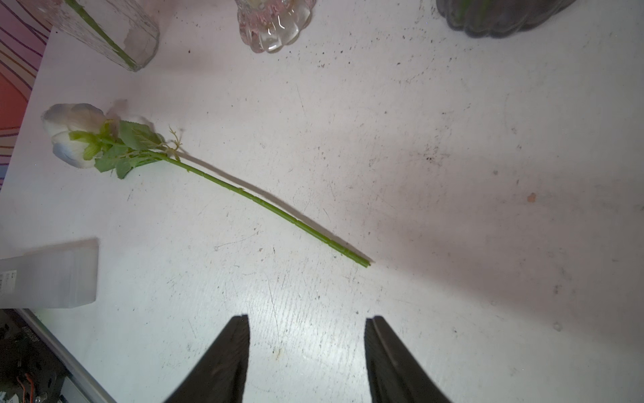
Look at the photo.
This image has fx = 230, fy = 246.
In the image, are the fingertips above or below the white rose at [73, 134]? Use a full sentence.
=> In the image, the fingertips are below the white rose at [73, 134].
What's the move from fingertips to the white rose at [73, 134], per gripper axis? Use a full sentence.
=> To touch the white rose at [73, 134], the robot must shift its gripper 303 mm left, 32 mm up and 224 mm forward.
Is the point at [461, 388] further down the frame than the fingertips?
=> Yes.
